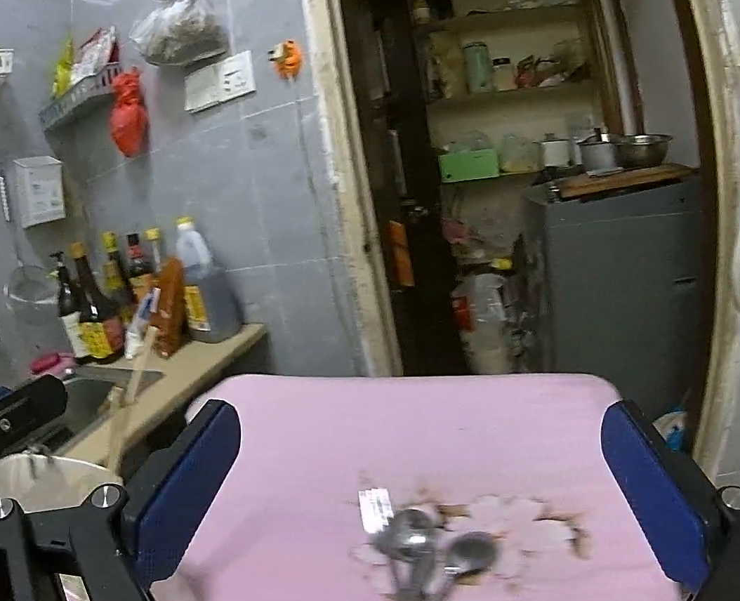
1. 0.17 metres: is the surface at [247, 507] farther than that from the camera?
yes
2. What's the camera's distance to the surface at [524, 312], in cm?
170.4 centimetres
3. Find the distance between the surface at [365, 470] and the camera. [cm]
41.4 centimetres
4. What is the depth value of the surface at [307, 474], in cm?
42.0 centimetres
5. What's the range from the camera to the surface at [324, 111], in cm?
71.6 centimetres
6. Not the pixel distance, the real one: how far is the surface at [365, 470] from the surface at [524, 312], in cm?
144.5 centimetres
